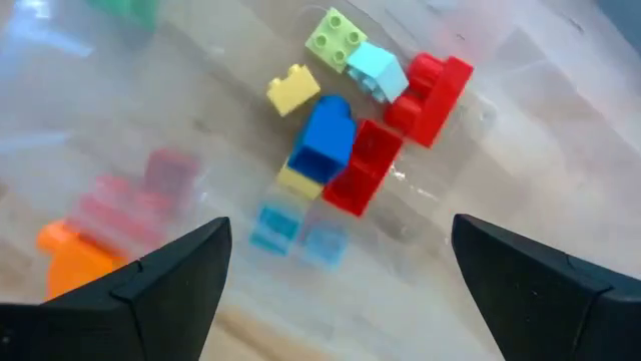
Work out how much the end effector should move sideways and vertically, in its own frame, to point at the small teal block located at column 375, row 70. Move the gripper 26 mm to the right and 48 mm up.
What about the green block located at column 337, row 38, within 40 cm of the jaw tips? Yes
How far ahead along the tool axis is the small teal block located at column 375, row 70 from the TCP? I'd say 134 mm.
